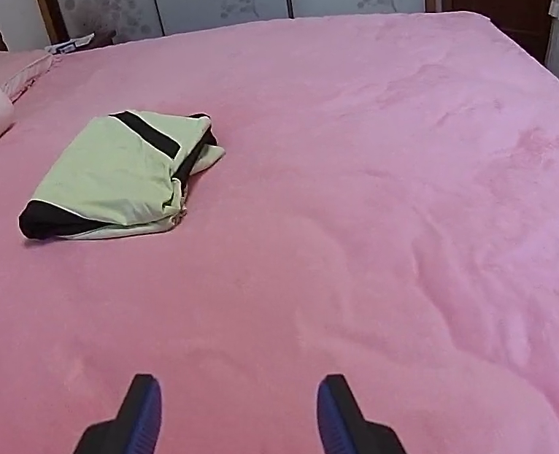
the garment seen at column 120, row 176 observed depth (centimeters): 65
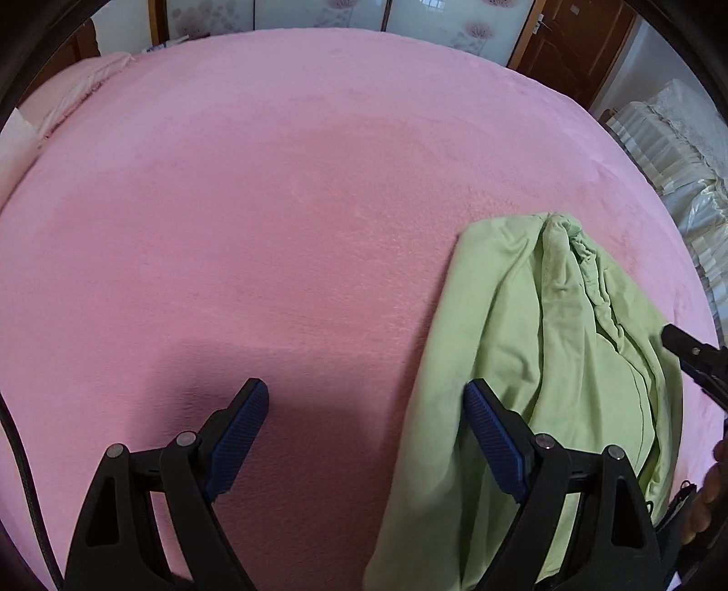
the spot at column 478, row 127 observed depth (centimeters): 28
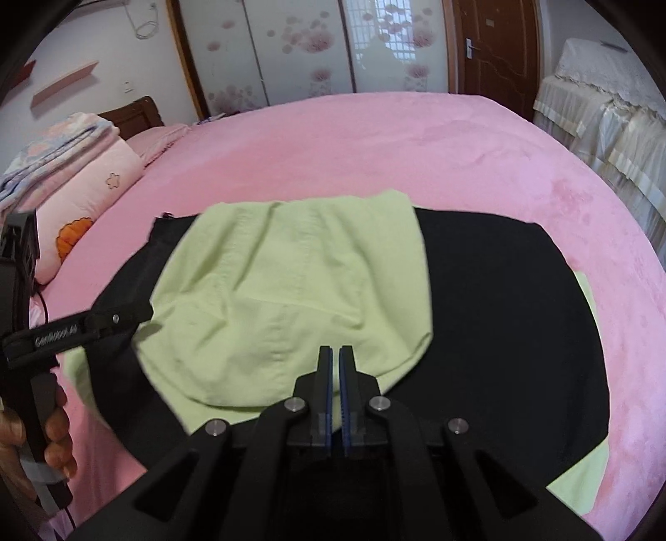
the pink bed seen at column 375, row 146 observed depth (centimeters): 43
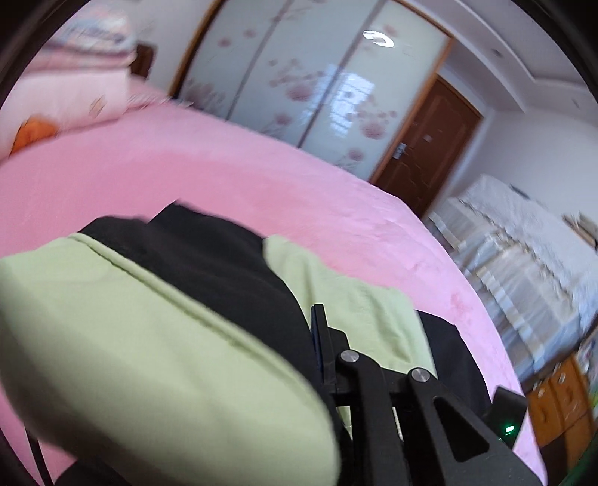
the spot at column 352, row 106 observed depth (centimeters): 159
